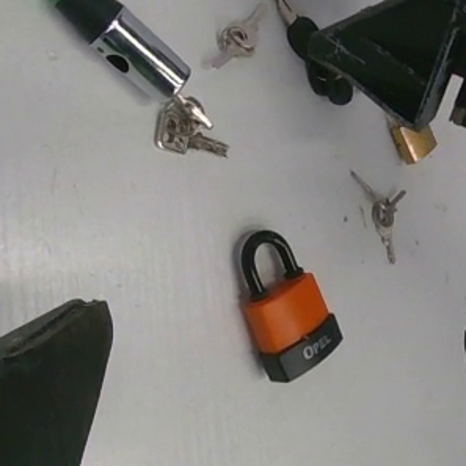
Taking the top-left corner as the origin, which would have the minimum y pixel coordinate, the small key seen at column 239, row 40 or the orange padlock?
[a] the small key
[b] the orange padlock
[a] the small key
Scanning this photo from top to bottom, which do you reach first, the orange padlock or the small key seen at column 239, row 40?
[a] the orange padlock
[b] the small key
[b] the small key
